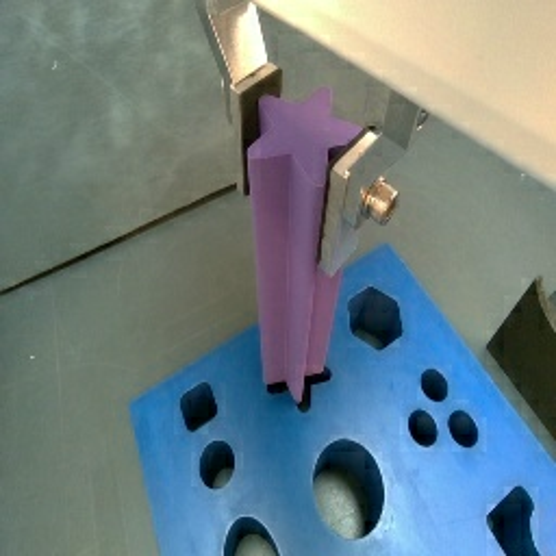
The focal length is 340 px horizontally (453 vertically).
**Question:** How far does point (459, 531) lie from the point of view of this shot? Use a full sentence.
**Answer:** From the lens, point (459, 531) is about 19.6cm away.

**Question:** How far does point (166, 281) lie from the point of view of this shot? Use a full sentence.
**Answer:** From the lens, point (166, 281) is about 34.7cm away.

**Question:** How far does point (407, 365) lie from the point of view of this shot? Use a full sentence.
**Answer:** From the lens, point (407, 365) is about 24.4cm away.

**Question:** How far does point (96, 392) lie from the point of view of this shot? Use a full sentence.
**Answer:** From the lens, point (96, 392) is about 29.4cm away.

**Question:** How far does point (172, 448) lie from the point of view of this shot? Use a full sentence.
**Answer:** From the lens, point (172, 448) is about 22.3cm away.

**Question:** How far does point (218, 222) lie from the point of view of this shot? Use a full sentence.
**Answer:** From the lens, point (218, 222) is about 38.2cm away.

